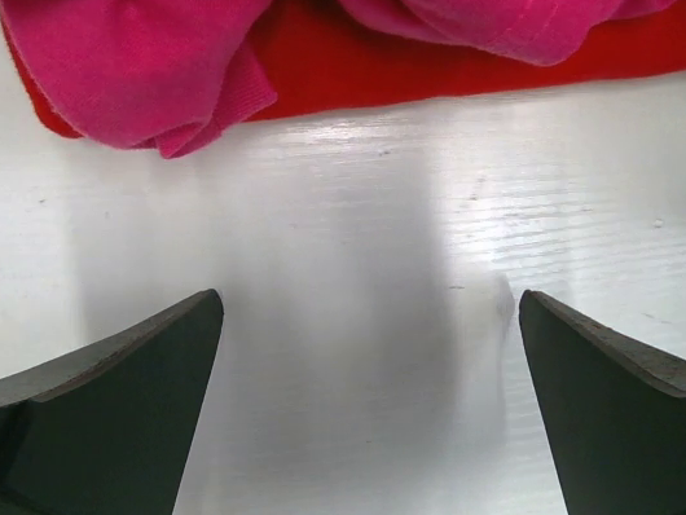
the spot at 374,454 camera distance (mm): 161
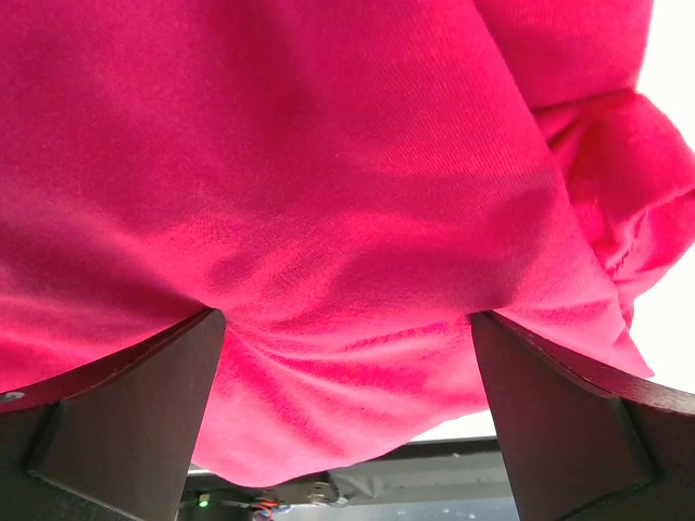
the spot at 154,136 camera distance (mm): 100
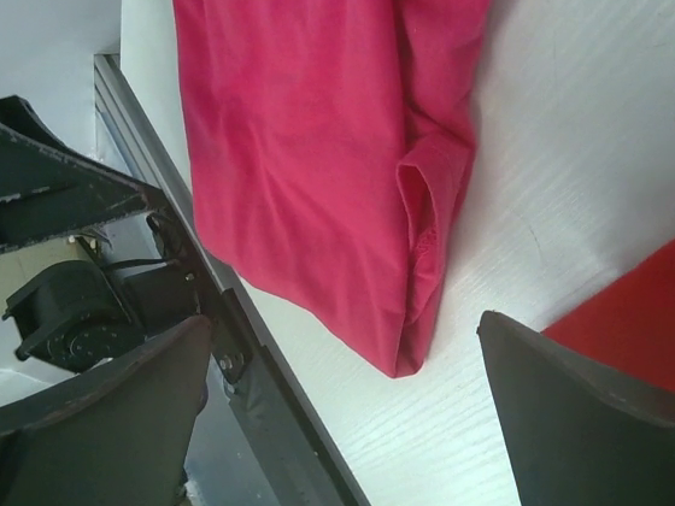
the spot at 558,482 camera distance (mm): 94
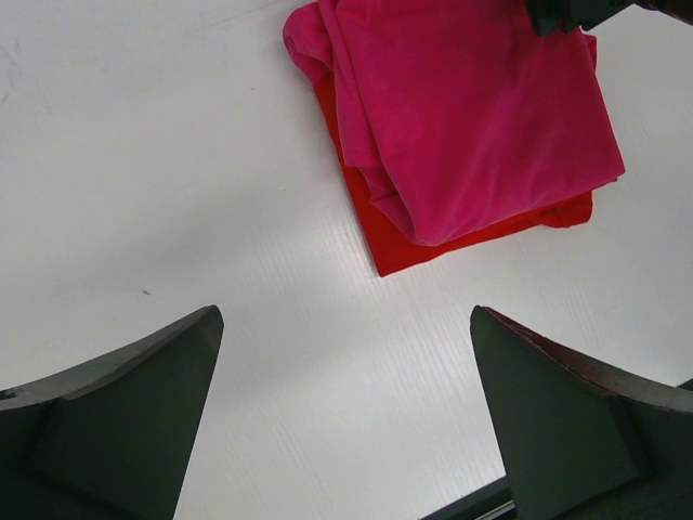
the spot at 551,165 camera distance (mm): 314
